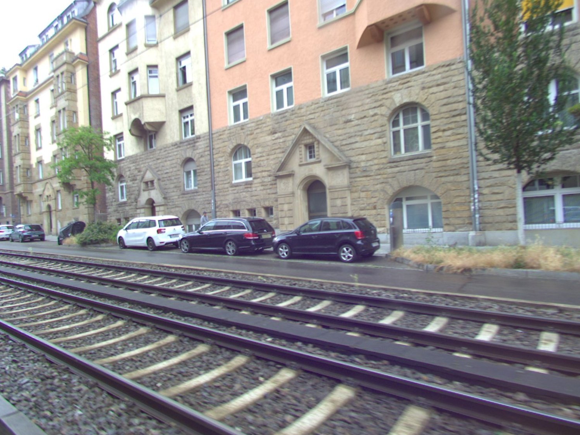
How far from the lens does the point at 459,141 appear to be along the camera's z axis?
14.7m

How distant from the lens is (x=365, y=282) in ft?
25.3

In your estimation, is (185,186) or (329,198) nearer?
(329,198)

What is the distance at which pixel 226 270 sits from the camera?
32.8 ft

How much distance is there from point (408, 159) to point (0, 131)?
167 ft

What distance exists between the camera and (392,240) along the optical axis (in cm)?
1387

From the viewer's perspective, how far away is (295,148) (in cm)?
1897

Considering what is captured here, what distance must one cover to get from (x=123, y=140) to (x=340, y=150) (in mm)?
18641

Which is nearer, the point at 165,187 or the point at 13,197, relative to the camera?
the point at 165,187

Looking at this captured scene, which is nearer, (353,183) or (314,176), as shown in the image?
(353,183)

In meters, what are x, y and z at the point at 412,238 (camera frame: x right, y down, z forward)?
(4.82, 0.79, 15.82)

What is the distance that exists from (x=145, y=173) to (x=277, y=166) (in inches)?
471

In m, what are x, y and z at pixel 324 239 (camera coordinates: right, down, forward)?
(1.12, 0.72, 12.91)

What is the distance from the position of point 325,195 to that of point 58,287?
1265cm

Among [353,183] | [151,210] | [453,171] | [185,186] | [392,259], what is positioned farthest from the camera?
[151,210]

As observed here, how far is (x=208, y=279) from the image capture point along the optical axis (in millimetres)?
9209

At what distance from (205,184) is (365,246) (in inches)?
525

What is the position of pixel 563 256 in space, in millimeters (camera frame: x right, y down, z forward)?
(6257, 865, 9412)

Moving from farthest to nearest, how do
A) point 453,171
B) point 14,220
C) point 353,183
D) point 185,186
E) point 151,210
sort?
point 14,220, point 151,210, point 185,186, point 353,183, point 453,171

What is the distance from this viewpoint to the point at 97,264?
1250 cm

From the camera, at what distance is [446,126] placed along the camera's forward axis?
49.2 ft

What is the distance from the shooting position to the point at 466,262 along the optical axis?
1011 centimetres

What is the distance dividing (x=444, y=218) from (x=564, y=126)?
5733mm
